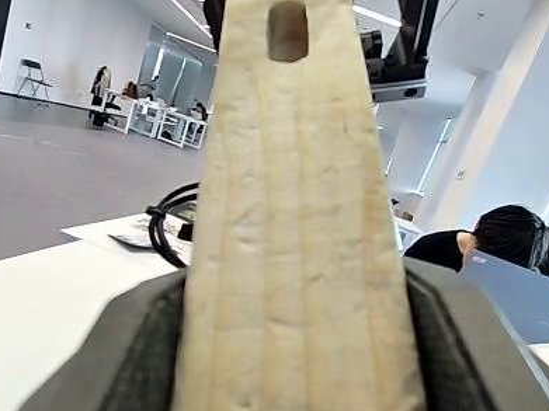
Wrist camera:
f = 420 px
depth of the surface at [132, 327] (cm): 6.4
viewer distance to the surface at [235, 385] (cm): 6.6
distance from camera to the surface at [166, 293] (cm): 7.3
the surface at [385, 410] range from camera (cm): 6.1
